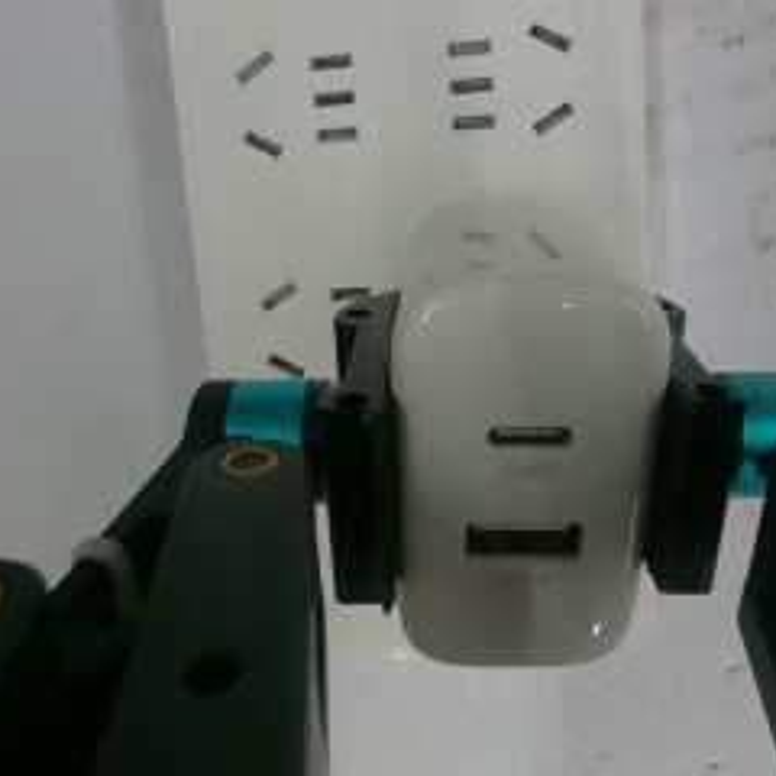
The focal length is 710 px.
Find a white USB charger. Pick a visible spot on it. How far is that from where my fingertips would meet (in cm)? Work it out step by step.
Where the fingertips would meet: at (500, 428), depth ≈ 11.2 cm
White USB charger: at (525, 470), depth ≈ 9.1 cm
Ahead = object depth − fingertip depth = 9.1 − 11.2 = -2.1 cm
Right of the fingertips ≈ 0.1 cm
Down from the fingertips ≈ 0.4 cm
Straight-line distance = √(ahead² + right² + down²) = √((-2.1)² + 0.1² + 0.4²) = 2.1 cm
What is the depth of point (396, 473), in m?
0.092
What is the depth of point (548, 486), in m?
0.091
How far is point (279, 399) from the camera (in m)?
0.094
